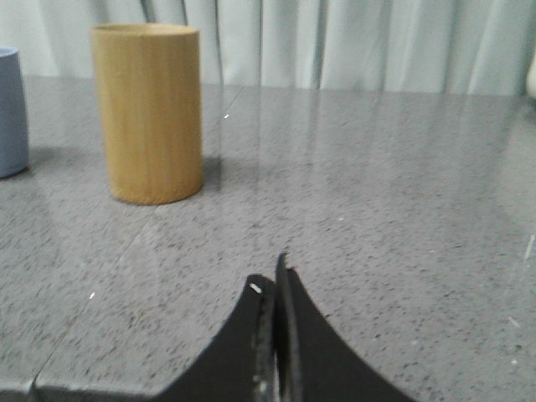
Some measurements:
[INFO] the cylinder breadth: 3in
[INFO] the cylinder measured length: 6in
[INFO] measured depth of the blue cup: 14in
